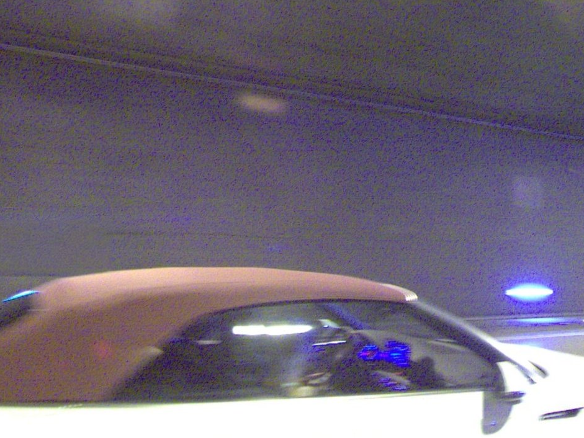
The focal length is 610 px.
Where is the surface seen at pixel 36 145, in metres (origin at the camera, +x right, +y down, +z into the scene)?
(-3.74, -1.03, 9.70)

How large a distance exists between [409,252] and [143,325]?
10.5 metres

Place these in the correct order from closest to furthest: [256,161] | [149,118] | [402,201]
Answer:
[149,118] → [256,161] → [402,201]

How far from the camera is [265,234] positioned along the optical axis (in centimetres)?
1097

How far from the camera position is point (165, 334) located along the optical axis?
207 cm

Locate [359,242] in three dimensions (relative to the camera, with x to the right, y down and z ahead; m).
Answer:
(1.33, 0.44, 11.76)

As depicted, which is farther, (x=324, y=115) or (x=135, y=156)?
(x=324, y=115)

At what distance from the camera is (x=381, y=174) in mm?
12063

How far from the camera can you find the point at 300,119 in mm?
11416

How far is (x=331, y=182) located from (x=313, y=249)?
1.28 metres

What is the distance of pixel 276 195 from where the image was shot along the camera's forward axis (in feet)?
36.6

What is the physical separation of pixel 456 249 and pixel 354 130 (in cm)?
330

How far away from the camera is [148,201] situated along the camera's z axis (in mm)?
10270

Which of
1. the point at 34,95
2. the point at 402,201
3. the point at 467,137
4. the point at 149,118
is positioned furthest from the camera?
the point at 467,137

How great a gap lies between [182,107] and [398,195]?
442 centimetres

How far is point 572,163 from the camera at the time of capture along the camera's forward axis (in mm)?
14237

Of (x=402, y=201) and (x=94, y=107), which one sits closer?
(x=94, y=107)

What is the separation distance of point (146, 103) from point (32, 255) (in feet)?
9.38

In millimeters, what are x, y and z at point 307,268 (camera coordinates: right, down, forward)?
(311, 893, 11293)

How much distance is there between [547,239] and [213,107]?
26.9 ft

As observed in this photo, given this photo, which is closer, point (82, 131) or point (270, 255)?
point (82, 131)

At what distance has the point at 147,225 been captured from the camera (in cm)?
1019

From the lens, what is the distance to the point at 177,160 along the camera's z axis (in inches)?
413
